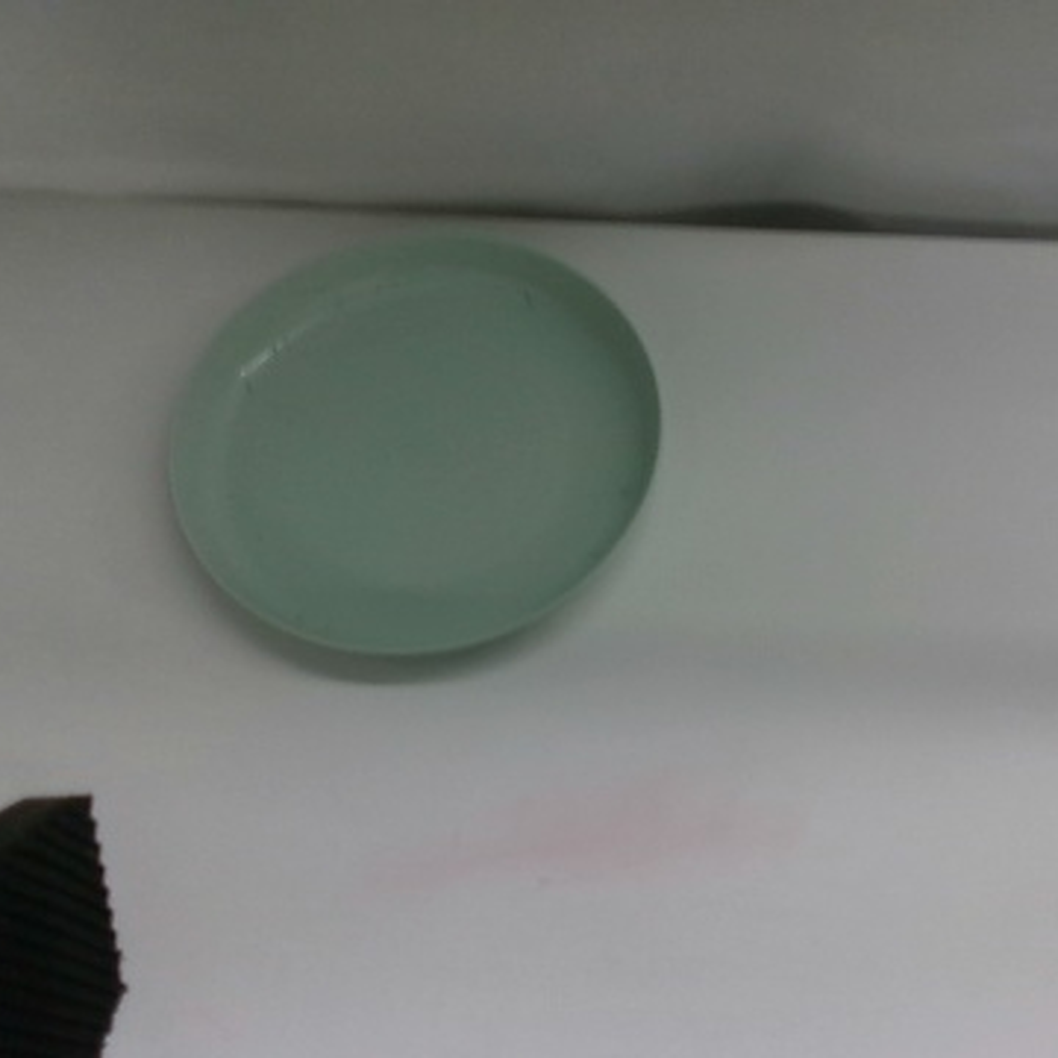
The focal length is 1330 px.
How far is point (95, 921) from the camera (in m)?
0.115
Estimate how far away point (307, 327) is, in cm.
56.8
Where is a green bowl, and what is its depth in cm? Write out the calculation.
Location: (412, 459)
Opposite edges: (171, 445), (656, 445)
Size in the image = 656 - 171 = 485 px
Physical size ≈ 19.1 cm
Distance from the camera = focal length · physical size / size in the image = 1330 · 19.1 / 485 = 52.4 cm
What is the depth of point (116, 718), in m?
0.472
